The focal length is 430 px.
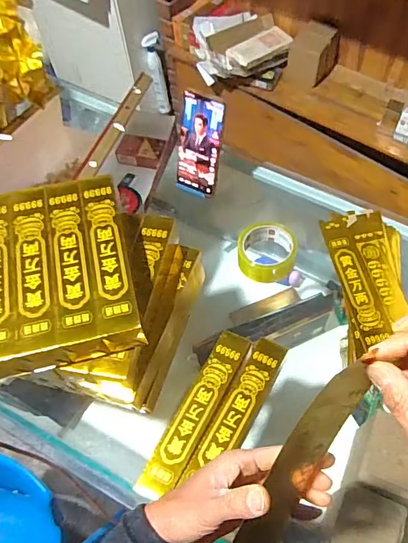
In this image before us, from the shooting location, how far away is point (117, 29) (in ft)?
5.579

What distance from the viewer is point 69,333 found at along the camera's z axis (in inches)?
18.24

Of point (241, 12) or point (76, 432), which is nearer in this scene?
point (76, 432)

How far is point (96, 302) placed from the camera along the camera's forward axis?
483 mm

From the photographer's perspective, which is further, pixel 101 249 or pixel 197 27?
pixel 197 27

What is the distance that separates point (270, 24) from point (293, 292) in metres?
1.225

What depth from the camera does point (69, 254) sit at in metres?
0.521

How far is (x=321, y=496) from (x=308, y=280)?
25.56 inches

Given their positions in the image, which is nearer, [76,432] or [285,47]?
[76,432]

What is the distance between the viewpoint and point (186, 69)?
182.5 centimetres

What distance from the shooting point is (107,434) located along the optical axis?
0.811 meters

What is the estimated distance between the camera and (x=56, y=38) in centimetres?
183.5

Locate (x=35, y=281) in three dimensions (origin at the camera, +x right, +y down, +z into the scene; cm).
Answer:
(-18.2, 1.5, 50.3)

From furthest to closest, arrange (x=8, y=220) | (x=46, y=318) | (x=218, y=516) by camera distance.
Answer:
(x=8, y=220)
(x=46, y=318)
(x=218, y=516)

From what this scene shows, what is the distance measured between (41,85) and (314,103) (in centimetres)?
118.5

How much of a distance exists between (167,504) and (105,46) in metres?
1.780

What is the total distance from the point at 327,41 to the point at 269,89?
24.1 cm

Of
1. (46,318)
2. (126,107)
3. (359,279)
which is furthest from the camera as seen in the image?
(126,107)

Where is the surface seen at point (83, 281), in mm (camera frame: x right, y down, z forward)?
(-131, 15, 501)

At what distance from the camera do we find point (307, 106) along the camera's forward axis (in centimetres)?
162.3

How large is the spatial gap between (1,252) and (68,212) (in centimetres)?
8.8

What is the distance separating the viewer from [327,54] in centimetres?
157.9

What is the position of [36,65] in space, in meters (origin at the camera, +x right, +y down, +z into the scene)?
(-0.215, -0.264, 0.644)
